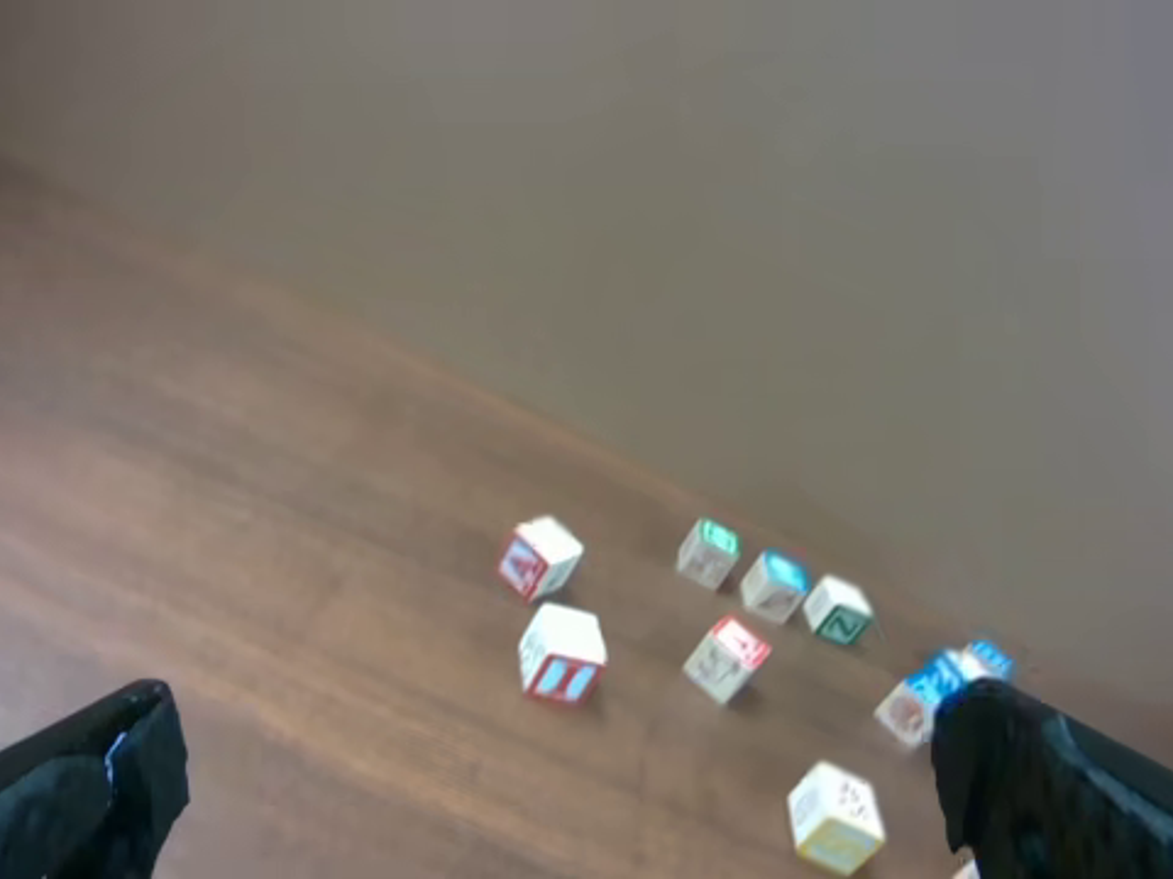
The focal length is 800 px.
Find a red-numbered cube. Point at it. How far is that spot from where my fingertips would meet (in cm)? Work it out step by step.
Where the fingertips would meet: pixel (567, 722), depth ≈ 9.5 cm
Red-numbered cube: pixel (558, 648), depth ≈ 35.9 cm
Forward = object depth − fingertip depth = 35.9 − 9.5 = 26.4 cm
Right of the fingertips ≈ -0.7 cm
Down from the fingertips ≈ 5.9 cm
Total distance = √(forward² + right² + down²) = √(26.4² + (-0.7)² + 5.9²) = 27.1 cm
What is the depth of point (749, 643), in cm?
43.0
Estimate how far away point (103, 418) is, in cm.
39.6
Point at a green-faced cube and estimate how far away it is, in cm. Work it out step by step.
Pixel: (834, 609)
Opposite edges: (814, 587), (861, 634)
Size in pixels = √((861 − 814)² + (634 − 587)²) = 66 px
Physical size ≈ 4.3 cm
Distance = focal length × physical size / size in pixels = 800 × 4.3 / 66 = 52.1 cm
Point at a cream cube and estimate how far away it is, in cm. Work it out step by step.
Pixel: (731, 650)
Opposite edges: (703, 687), (750, 630)
Size in pixels = √((750 − 703)² + (687 − 630)²) = 74 px
Physical size ≈ 4.0 cm
Distance = focal length × physical size / size in pixels = 800 × 4.0 / 74 = 43.2 cm
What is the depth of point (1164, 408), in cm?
58.5
